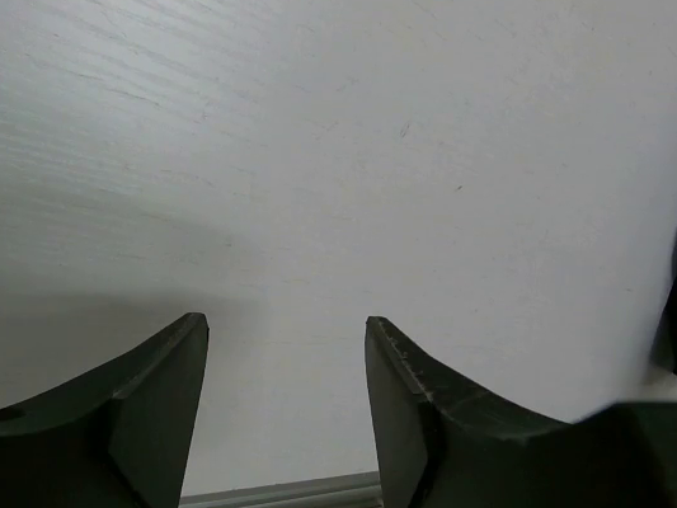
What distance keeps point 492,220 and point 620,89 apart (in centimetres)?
12.3

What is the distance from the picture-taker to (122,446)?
80 millimetres

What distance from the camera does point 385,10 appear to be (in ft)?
0.692

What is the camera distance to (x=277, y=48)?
0.619ft

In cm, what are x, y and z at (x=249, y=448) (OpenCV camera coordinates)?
(-4.5, 9.9, 24.9)

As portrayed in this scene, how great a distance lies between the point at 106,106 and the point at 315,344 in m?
0.146

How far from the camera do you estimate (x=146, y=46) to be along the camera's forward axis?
162 millimetres

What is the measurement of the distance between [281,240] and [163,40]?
0.091 metres

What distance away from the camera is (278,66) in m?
0.191

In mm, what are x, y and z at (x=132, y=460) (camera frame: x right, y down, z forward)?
(-36, 36, 84)

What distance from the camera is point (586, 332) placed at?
1.366 feet

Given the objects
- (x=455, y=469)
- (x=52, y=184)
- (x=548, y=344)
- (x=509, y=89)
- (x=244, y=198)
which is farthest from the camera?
(x=548, y=344)

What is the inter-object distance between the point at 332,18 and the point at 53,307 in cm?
15.1

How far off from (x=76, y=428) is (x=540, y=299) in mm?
341

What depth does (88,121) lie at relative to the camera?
15.8 cm

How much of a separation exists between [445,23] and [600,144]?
16.0 centimetres

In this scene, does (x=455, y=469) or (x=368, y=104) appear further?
(x=368, y=104)

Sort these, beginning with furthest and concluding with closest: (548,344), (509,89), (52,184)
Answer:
1. (548,344)
2. (509,89)
3. (52,184)

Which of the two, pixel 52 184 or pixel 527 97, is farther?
pixel 527 97

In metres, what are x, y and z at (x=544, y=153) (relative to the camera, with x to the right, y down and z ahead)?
(0.120, -0.059, 0.303)

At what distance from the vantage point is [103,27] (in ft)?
0.501

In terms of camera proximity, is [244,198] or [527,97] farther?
[527,97]

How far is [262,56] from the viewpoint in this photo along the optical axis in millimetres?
186
